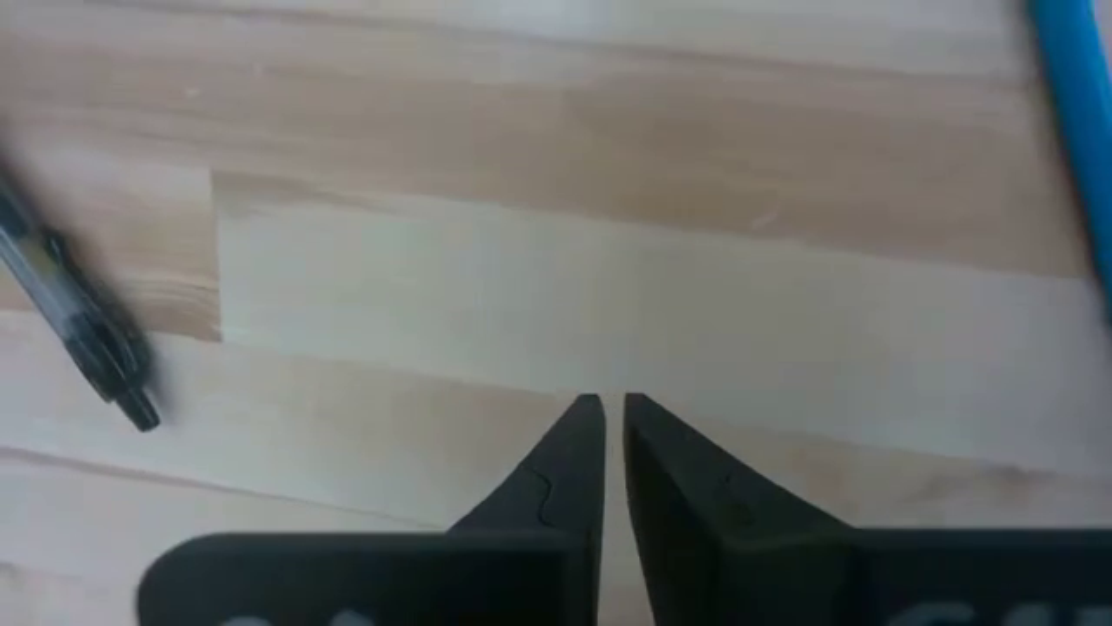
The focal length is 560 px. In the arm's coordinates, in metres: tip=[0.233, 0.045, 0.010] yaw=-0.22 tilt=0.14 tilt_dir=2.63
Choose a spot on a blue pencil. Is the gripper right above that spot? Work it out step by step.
Blue pencil: at (1069, 87)
Going straight down, the gripper lands at: (618, 363)
Gap right in the picture ≈ 0.082 m
Gap up in the picture ≈ 0.060 m
Picture right, in the arm's axes = (cos(yaw), sin(yaw)) = (cos(-0.22), sin(-0.22)) = (0.976, -0.218)
Picture up, in the arm's axes = (-sin(yaw), cos(yaw)) = (0.218, 0.976)
Move = gap right × picture right + gap up × picture up = 0.082 × (0.976, -0.218) + 0.060 × (0.218, 0.976) = (0.093, 0.041) m
New position = tip + move = (0.233, 0.045) + (0.093, 0.041) = (0.326, 0.086) m
Distance to move = √(0.093² + 0.041²) = 0.102 m
Lined up (within 0.02 m)? 0.102 ≥ 0.02, so no
